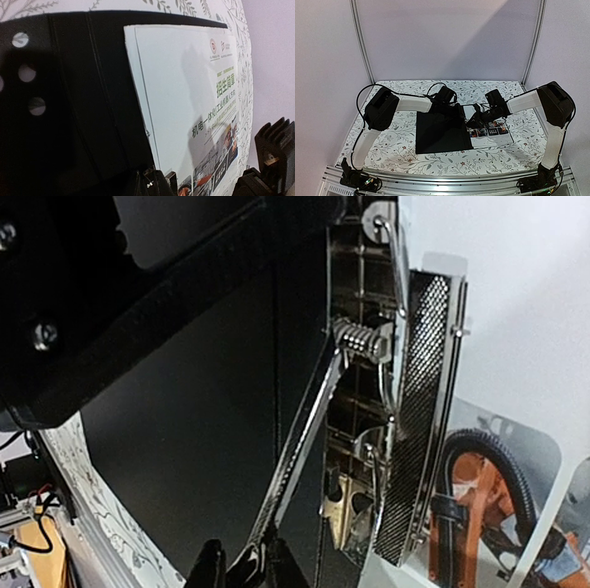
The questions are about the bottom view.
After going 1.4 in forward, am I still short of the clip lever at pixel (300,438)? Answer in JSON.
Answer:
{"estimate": false}
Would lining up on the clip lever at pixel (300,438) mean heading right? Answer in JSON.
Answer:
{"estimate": true}
